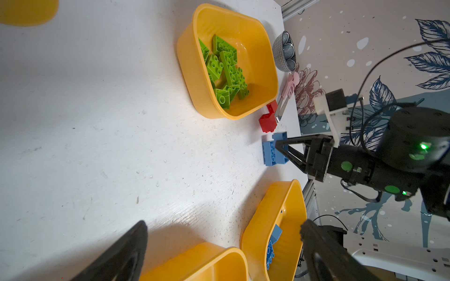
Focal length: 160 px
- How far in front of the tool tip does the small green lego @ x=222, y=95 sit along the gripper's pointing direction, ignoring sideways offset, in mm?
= 228
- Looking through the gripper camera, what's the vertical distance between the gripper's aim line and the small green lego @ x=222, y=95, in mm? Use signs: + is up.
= 23
